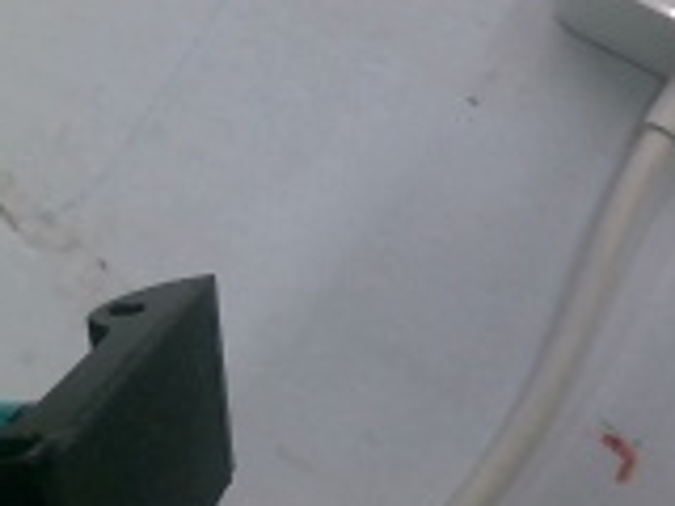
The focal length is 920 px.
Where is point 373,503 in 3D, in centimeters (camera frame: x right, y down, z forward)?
(0.9, 5.8, 21.0)

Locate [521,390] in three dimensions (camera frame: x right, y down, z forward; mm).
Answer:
(42, 32, 205)

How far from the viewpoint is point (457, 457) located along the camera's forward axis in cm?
20.6

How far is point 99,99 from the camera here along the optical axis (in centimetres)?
26.2

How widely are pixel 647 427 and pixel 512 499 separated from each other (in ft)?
0.113

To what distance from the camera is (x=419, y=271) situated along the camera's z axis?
0.221m

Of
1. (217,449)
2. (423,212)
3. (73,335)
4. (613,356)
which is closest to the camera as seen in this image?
(217,449)

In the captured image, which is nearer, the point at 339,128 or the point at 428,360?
the point at 428,360

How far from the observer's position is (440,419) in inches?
8.26

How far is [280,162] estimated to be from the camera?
0.788 feet

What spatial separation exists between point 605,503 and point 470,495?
30 mm

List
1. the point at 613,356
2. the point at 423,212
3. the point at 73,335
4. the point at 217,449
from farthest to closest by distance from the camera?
the point at 73,335 > the point at 423,212 > the point at 613,356 > the point at 217,449

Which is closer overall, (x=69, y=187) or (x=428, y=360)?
(x=428, y=360)

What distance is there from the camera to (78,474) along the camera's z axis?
0.077m

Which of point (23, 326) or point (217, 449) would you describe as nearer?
point (217, 449)

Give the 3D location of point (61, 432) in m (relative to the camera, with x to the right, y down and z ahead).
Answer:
(-0.022, 0.015, 0.077)

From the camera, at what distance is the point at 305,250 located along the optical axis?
0.232 meters

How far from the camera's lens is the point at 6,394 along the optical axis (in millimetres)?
247

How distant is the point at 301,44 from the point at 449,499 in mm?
123

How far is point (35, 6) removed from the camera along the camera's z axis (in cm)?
27.7

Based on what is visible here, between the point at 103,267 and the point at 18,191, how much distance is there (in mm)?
35

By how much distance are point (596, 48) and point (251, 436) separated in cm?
12.6
